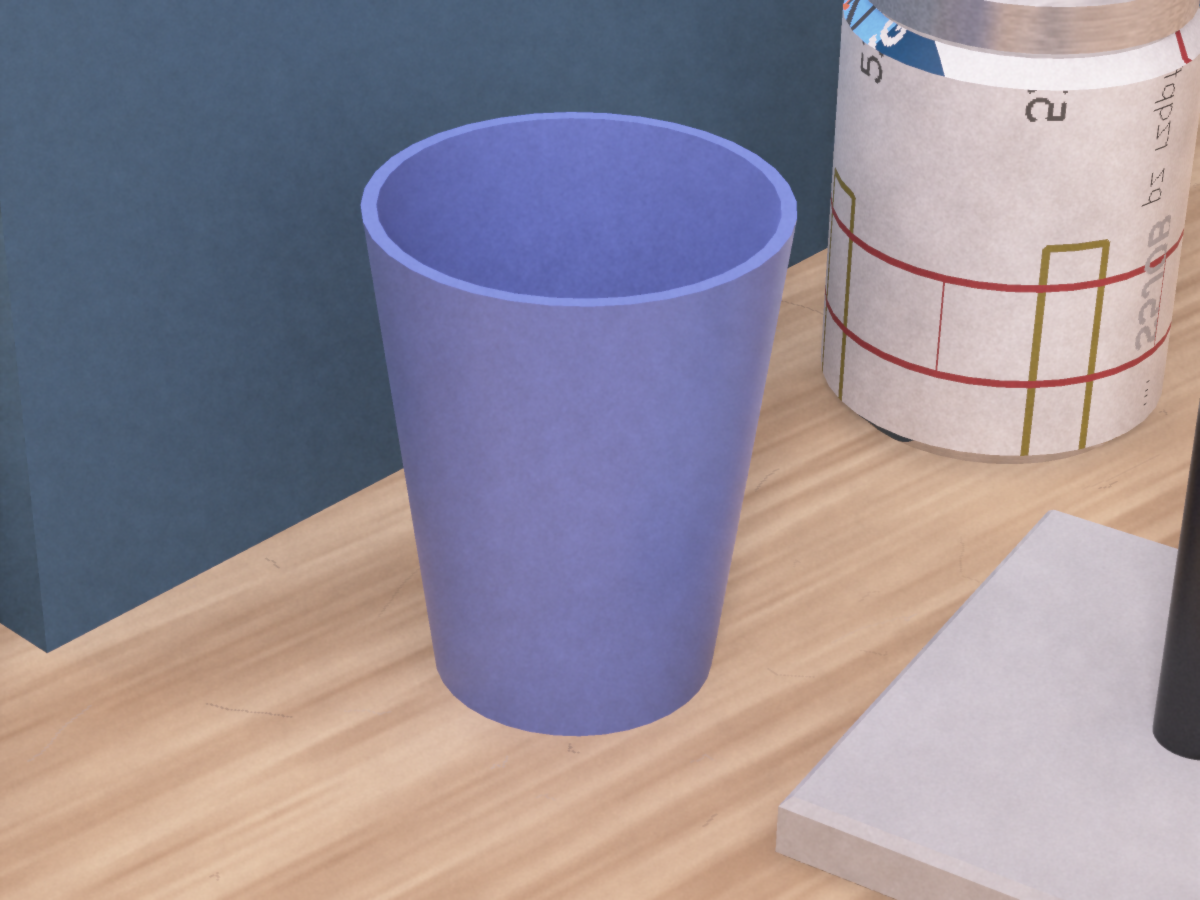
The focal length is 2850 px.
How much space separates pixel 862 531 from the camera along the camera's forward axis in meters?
0.650

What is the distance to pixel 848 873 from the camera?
541 mm

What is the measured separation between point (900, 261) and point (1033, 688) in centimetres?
12.3

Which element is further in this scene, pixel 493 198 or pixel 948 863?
pixel 493 198

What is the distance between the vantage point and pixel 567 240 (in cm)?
59.7

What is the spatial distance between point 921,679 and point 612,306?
0.368ft

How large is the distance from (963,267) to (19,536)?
0.218 meters

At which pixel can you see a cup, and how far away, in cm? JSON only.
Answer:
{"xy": [576, 401], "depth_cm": 53.0}

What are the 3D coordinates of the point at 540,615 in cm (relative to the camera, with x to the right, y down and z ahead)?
(-1.2, 3.3, 56.3)

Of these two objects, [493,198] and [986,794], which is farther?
[493,198]

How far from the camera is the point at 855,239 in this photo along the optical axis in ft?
2.182

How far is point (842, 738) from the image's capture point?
56.0 centimetres

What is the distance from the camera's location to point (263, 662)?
1.978 feet

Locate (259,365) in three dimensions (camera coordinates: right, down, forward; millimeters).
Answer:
(-74, -18, 621)

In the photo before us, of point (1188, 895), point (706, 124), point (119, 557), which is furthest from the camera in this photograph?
point (706, 124)

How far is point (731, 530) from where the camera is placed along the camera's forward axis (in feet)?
1.890

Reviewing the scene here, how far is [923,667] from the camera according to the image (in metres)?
0.579

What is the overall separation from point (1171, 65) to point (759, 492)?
134 millimetres
